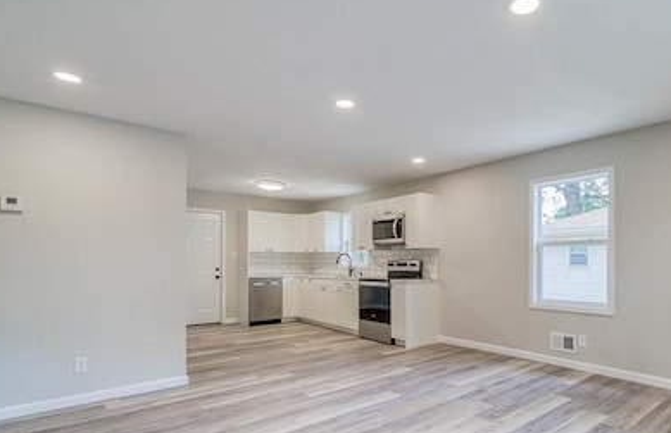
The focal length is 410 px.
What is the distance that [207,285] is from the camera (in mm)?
8269

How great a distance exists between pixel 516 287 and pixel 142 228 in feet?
13.3

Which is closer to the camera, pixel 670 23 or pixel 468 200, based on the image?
pixel 670 23

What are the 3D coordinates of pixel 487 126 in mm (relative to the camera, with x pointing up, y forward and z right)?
(868, 3811, 1511)

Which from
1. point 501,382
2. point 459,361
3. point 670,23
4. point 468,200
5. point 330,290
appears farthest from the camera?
point 330,290

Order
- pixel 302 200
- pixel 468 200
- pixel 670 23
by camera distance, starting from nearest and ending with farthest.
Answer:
1. pixel 670 23
2. pixel 468 200
3. pixel 302 200

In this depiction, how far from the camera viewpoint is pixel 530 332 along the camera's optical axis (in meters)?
4.40

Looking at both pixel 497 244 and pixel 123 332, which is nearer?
pixel 123 332

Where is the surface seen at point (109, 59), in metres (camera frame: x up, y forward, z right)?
(0.97, 3.04, -1.35)

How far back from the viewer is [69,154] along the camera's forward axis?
4088 millimetres

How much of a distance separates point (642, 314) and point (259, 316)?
6.39m

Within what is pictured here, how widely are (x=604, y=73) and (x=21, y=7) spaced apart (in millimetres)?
3370

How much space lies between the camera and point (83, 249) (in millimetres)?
4042

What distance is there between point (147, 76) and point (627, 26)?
121 inches

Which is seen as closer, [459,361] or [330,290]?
[459,361]

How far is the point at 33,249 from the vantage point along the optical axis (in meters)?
3.89

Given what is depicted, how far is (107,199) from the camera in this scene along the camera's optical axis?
4.18 meters

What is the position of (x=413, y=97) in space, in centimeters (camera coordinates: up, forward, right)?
(94, 326, 66)

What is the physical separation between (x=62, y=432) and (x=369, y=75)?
11.0ft

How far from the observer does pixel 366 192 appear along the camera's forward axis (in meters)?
7.72

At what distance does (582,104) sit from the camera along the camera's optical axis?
3.11m

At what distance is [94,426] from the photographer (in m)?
3.34

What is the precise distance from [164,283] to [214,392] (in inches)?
45.3
